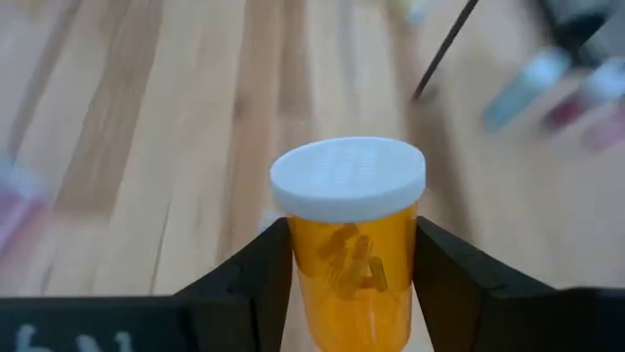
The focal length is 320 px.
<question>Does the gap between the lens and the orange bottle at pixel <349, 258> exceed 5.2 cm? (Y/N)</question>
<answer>Y</answer>
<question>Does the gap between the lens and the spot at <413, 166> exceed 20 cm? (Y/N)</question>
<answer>N</answer>
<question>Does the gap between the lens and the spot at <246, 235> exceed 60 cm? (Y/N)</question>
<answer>N</answer>
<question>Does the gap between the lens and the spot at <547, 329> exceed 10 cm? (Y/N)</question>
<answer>N</answer>
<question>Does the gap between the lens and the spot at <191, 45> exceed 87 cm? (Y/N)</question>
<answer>N</answer>
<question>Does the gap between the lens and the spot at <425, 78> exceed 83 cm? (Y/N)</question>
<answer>N</answer>
